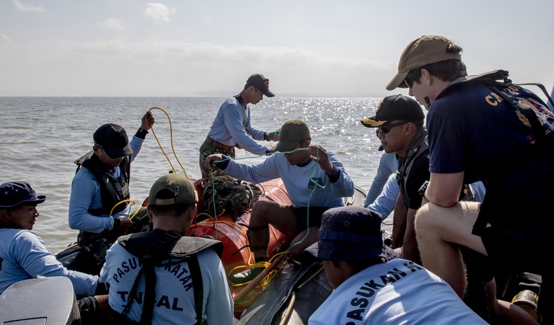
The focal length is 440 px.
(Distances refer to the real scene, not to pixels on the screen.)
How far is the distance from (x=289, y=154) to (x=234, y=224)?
0.84 m

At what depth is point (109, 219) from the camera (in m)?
3.72

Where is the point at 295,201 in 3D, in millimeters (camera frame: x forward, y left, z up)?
(4149, -172, -368)

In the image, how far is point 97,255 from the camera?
386 cm

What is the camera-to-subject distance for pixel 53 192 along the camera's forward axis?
9198 millimetres

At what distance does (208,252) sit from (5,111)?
4478 cm

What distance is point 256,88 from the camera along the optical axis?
5.79 meters

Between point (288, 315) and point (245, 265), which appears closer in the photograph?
point (288, 315)

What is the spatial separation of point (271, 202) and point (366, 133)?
19458 mm

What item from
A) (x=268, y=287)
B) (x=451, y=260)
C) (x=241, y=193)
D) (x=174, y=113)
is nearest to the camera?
(x=451, y=260)

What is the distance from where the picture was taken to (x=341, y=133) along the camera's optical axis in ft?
73.7

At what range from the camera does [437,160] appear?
79.1 inches

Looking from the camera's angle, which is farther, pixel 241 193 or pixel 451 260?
pixel 241 193

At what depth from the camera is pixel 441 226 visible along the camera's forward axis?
2.12m

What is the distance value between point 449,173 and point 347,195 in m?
1.86

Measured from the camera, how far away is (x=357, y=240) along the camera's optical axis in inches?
68.1

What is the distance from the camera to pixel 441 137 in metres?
1.97

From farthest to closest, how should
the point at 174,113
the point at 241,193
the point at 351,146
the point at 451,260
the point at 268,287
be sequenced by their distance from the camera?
the point at 174,113, the point at 351,146, the point at 241,193, the point at 268,287, the point at 451,260

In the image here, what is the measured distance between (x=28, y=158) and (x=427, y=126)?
513 inches

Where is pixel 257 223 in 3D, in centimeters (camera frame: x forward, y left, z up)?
(392, 17, -54)

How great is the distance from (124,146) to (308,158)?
1.62 metres

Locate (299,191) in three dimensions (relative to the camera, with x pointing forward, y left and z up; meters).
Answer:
(4.07, -0.21, -0.27)

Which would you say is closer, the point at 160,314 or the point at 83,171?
the point at 160,314
